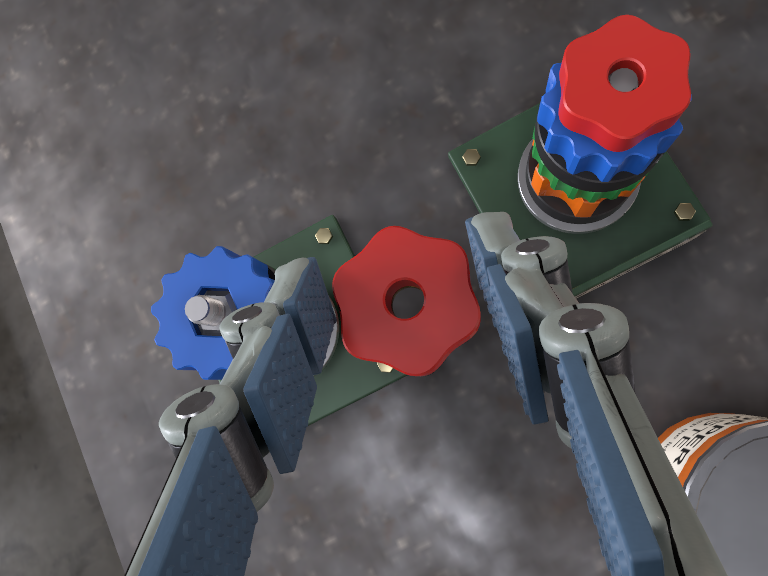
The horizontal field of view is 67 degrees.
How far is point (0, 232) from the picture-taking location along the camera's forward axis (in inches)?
58.57

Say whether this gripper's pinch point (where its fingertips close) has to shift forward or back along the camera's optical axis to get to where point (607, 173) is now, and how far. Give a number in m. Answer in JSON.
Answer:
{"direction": "forward", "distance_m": 0.071}

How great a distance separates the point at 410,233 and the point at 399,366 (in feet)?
0.14

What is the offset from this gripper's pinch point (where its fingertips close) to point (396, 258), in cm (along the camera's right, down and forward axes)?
(0.0, -1.3, 2.0)

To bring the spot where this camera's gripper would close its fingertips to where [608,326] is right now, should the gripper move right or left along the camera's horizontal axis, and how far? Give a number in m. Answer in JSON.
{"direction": "right", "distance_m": 0.036}

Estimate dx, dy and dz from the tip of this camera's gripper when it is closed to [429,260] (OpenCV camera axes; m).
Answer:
(0.011, -0.012, 0.018)

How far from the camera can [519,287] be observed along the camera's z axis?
0.13m

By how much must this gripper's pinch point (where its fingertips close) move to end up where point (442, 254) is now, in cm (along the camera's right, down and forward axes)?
(1.5, -1.4, 1.8)

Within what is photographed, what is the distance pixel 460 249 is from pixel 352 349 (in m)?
0.05

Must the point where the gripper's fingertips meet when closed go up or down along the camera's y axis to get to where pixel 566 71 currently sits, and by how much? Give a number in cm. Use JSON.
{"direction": "up", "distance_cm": 8.6}

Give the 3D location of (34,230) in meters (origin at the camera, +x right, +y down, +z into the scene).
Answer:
(-0.244, -0.040, 0.406)

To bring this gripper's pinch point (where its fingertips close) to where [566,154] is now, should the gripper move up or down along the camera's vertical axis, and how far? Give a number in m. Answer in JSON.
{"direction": "up", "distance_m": 0.061}

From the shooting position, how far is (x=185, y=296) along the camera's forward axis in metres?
0.25

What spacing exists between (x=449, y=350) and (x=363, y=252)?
1.68 inches

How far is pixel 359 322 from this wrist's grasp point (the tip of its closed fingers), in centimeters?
2.4

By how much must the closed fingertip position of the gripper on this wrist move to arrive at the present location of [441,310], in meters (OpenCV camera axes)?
(0.014, 0.004, 0.015)

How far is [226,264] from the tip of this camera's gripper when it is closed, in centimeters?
11.1

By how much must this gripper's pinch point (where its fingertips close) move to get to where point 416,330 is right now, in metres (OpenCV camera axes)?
(0.006, 0.010, 0.016)

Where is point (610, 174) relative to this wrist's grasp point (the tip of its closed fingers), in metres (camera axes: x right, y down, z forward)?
(0.090, -0.050, 0.071)

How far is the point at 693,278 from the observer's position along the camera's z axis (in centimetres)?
33.1
